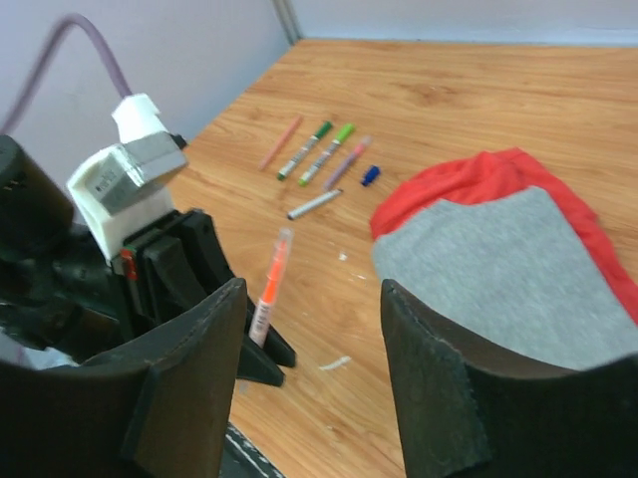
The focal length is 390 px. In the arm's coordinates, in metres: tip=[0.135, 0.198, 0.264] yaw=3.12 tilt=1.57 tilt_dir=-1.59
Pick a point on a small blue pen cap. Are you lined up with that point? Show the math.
Small blue pen cap: pixel (369, 178)
Going straight down, the gripper lands at: (401, 440)
Gap right in the picture: about 0.002 m
Gap up in the picture: about 0.333 m
Picture right, in the arm's axes = (cos(yaw), sin(yaw)) = (cos(3.12), sin(3.12)) = (-1.000, 0.022)
Picture up, in the arm's axes = (-sin(yaw), cos(yaw)) = (-0.022, -1.000)
Move = gap right * picture right + gap up * picture up = 0.002 * (-1.000, 0.022) + 0.333 * (-0.022, -1.000) = (-0.009, -0.333) m
Goal = tip + move = (0.135, 0.198) + (-0.009, -0.333) = (0.126, -0.135) m
Distance to move = sqrt((-0.009)^2 + (-0.333)^2) = 0.333 m
Lined up (within 0.02 m)? 0.333 >= 0.02, so no
